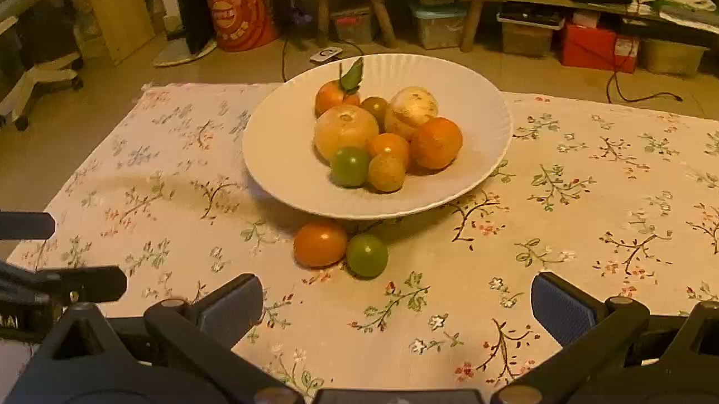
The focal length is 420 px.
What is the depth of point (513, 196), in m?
0.297
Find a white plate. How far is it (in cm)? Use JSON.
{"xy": [277, 142], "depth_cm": 32.7}
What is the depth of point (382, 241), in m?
0.280
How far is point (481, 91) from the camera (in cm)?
34.4
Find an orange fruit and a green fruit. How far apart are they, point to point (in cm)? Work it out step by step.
Orange fruit: pixel (435, 145), depth ~ 28.4 cm
Green fruit: pixel (367, 253), depth ~ 25.5 cm
Gap across the image ~ 8.3 cm
Depth gap = 28.4 - 25.5 = 2.9 cm
Distance = sqrt(gap across the image**2 + depth gap**2) = sqrt(8.3**2 + 2.9**2) = 8.8 cm
